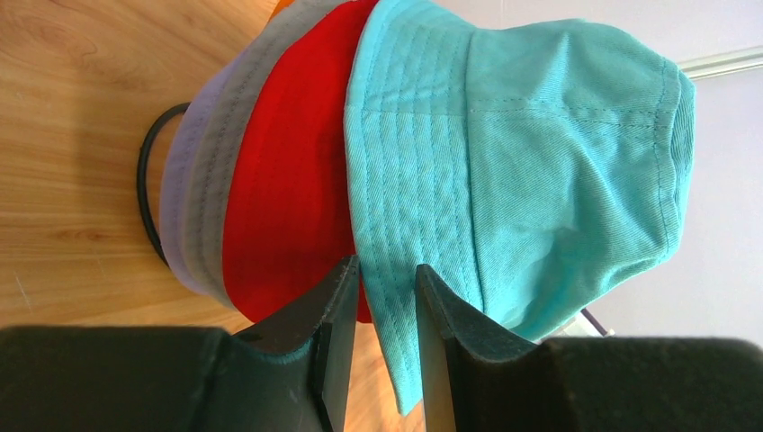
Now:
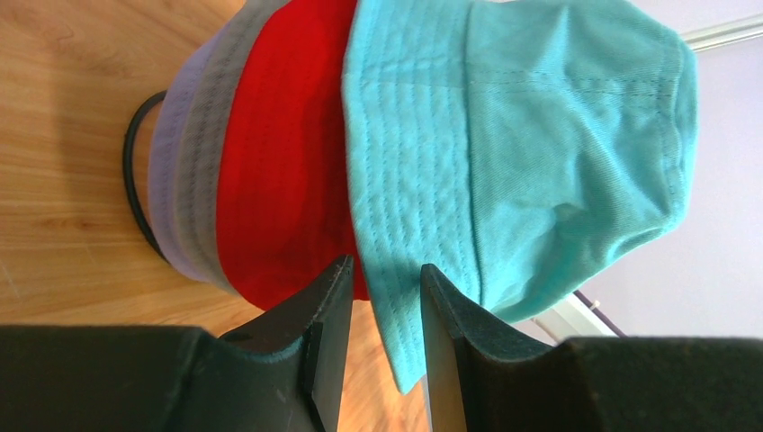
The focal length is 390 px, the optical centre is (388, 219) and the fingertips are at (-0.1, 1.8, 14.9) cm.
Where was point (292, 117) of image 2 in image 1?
[304, 150]
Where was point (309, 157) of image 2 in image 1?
[318, 190]
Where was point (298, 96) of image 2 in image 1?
[310, 130]
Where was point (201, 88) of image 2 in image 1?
[216, 115]
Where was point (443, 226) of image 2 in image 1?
[445, 252]
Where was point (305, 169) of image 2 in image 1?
[313, 202]
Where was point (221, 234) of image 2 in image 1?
[227, 256]
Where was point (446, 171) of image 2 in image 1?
[446, 199]
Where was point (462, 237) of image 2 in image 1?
[464, 263]
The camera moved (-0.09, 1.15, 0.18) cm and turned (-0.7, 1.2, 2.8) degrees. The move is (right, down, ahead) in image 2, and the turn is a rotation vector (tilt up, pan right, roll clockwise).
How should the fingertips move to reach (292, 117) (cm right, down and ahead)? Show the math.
Match in image 1: (304, 150)
Lens distortion: small
Corrected for the turn = (304, 150) rotated by (0.7, -1.2, -2.8) degrees = (292, 149)
Disparity in y = 149 − 117 = 32 px
Pixels from centre = 149 − 219 = -70 px
Depth = (focal length × move down − pixels from centre × move ahead) / disparity = (390 × 1.15 − (-70) × 0.18) / 32 = (448.5 − (-12.6)) / 32 = 461.1 / 32 = 14.4 cm
Right of the camera = (x − centre x) × depth / focal length = (292 − 388) × 14.4 / 390 = -3.5 cm
Down from the camera = (y − centre y) × depth / focal length = (117 − 219) × 14.4 / 390 = -3.8 cm
From the fingertips = (right, down, depth) − fingertips = (-3.5, -3.8, 14.4) − (-0.1, 1.8, 14.9) = (-3.4, -5.6, -0.5) cm
Between the fingers? no
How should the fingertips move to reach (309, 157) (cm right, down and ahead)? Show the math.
Match in image 1: (318, 190)
Lens distortion: small
Corrected for the turn = (318, 190) rotated by (0.7, -1.2, -2.8) degrees = (308, 189)
Disparity in y = 189 − 157 = 32 px
Pixels from centre = 189 − 219 = -30 px
Depth = (focal length × move down − pixels from centre × move ahead) / disparity = (390 × 1.15 − (-30) × 0.18) / 32 = (448.5 − (-5.4)) / 32 = 453.9 / 32 = 14.2 cm
Right of the camera = (x − centre x) × depth / focal length = (309 − 388) × 14.2 / 390 = -2.9 cm
Down from the camera = (y − centre y) × depth / focal length = (157 − 219) × 14.2 / 390 = -2.3 cm
From the fingertips = (right, down, depth) − fingertips = (-2.9, -2.3, 14.2) − (-0.1, 1.8, 14.9) = (-2.8, -4.1, -0.7) cm
Between the fingers? no
